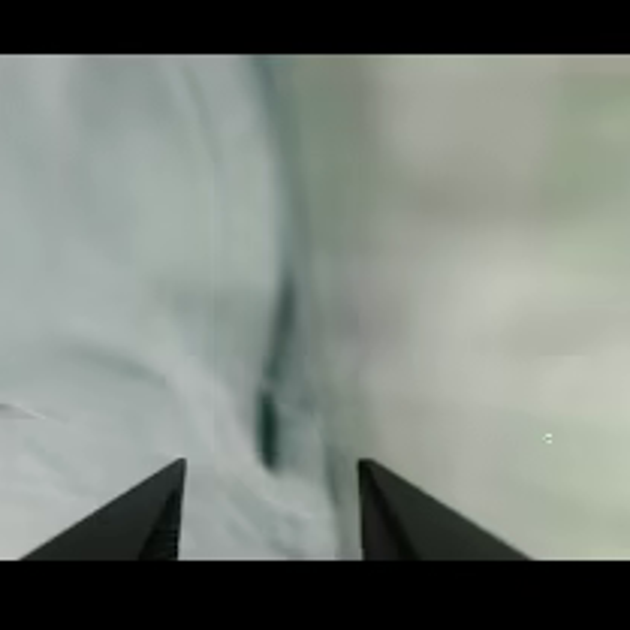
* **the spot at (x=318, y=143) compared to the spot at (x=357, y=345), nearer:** The spot at (x=318, y=143).
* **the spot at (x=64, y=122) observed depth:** 7.4 in.
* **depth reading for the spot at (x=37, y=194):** 8.1 in.
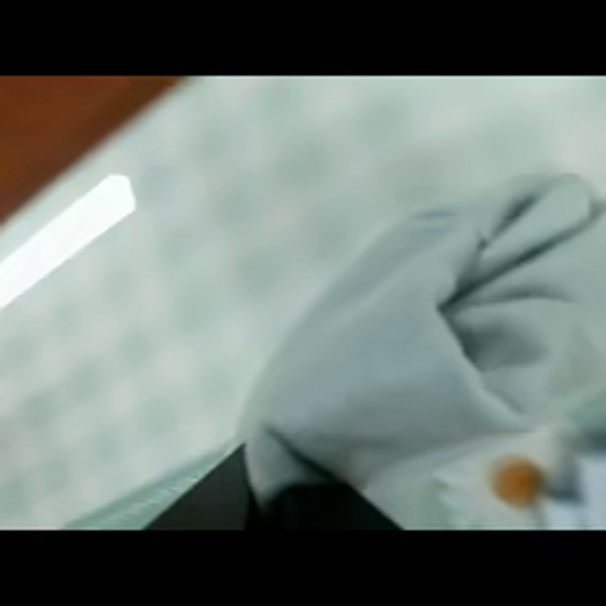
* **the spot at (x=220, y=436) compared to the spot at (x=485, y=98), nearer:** The spot at (x=485, y=98).
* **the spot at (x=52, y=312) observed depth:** 28.9 in.
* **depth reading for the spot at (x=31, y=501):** 29.1 in.
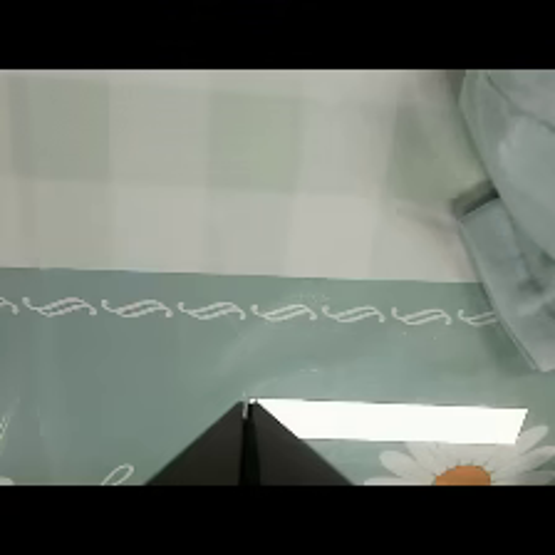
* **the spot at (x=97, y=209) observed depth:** 10.3 in.
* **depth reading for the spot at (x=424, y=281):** 11.8 in.
